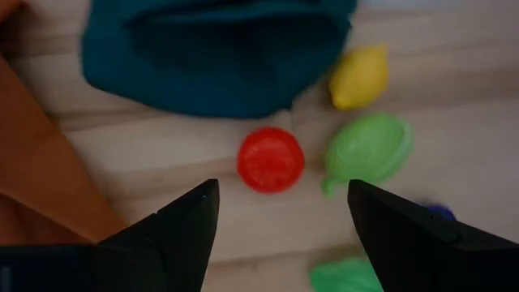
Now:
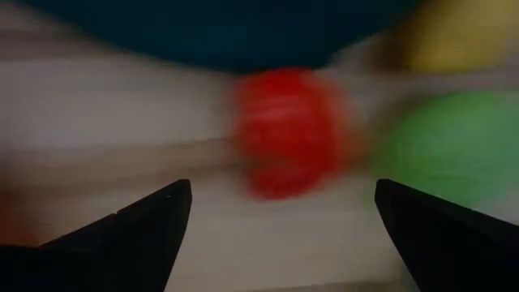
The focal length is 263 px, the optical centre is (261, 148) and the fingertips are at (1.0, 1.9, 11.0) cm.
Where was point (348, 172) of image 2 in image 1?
[309, 175]
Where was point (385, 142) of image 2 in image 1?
[327, 152]
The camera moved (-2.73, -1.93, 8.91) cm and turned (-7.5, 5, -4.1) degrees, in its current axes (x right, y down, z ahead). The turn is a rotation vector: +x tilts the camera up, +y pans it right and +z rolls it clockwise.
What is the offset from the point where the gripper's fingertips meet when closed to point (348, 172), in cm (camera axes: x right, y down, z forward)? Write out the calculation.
Match in image 1: (309, 175)
Lens distortion: small
Without the rotation = (309, 175) rotated by (7.5, -5, 4.1) degrees = (285, 143)
Shift in x = 285 − 348 = -63 px
Pixels from centre = 285 − 261 = 24 px
Depth = (focal length × move right − pixels from centre × move ahead) ÷ shift = (263 × (-2.73) − 24 × 8.91) ÷ (-63) = (-717.99 − 213.84) ÷ (-63) = -931.83 ÷ (-63) = 14.8 cm
Right of the camera = (x − centre x) × depth ÷ focal length = (348 − 261) × 14.8 ÷ 263 = 4.9 cm
Down from the camera = (y − centre y) × depth ÷ focal length = (172 − 148) × 14.8 ÷ 263 = 1.4 cm
From the fingertips = (right, down, depth) − fingertips = (4.9, 1.4, 14.8) − (1.0, 1.9, 11.0) = (3.9, -0.5, 3.8) cm
Between the fingers? no
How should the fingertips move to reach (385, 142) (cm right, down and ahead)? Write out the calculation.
Match in image 1: (327, 152)
Lens distortion: small
Without the rotation = (327, 152) rotated by (7.5, -5, 4.1) degrees = (304, 122)
Shift in x = 304 − 385 = -81 px
Pixels from centre = 304 − 261 = 43 px
Depth = (focal length × move right − pixels from centre × move ahead) ÷ shift = (263 × (-2.73) − 43 × 8.91) ÷ (-81) = (-717.99 − 383.13) ÷ (-81) = -1101.12 ÷ (-81) = 13.6 cm
Right of the camera = (x − centre x) × depth ÷ focal length = (385 − 261) × 13.6 ÷ 263 = 6.4 cm
Down from the camera = (y − centre y) × depth ÷ focal length = (142 − 148) × 13.6 ÷ 263 = -0.3 cm
From the fingertips = (right, down, depth) − fingertips = (6.4, -0.3, 13.6) − (1.0, 1.9, 11.0) = (5.4, -2.2, 2.6) cm
Between the fingers? no
